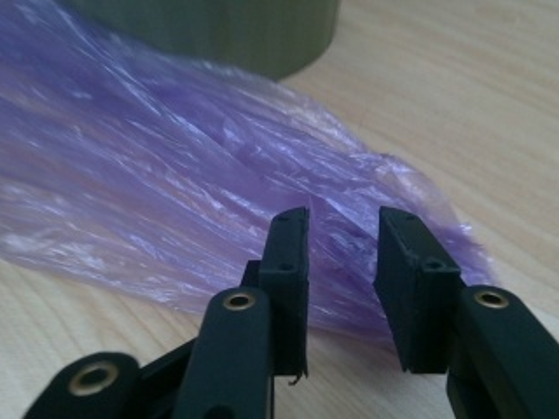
What's the range from the camera to pixel (x=547, y=98)?
Answer:
Somewhere near 200mm.
What's the range from the camera to pixel (x=207, y=156)?
Answer:
Somewhere near 179mm.
What's the range from the camera to pixel (x=308, y=348)?
Answer:
Somewhere near 128mm.
What's the range from the camera to pixel (x=542, y=192)?
Answer:
Somewhere near 162mm.
What's the range from the camera to pixel (x=402, y=25)?
Answer:
Somewhere near 246mm.
What's the range from the camera to pixel (x=241, y=184)?
Answer:
Somewhere near 170mm.
How far away does pixel (x=121, y=105) sit from the point where this was shot?
Answer:
I'd say 196mm.
